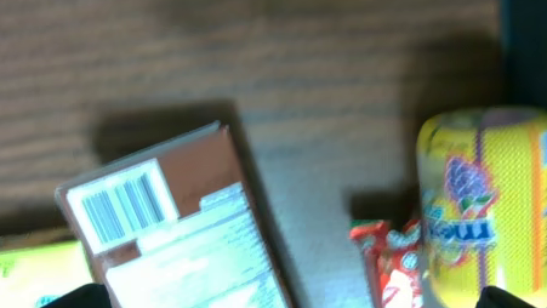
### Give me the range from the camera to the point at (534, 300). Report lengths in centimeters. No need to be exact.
16 cm

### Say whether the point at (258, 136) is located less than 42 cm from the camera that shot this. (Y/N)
Y

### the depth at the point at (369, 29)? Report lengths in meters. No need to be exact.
0.19 m

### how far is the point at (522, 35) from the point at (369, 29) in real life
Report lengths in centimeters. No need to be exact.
7 cm

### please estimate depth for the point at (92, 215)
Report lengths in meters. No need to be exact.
0.17 m

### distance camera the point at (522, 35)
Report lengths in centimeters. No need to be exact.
18 cm

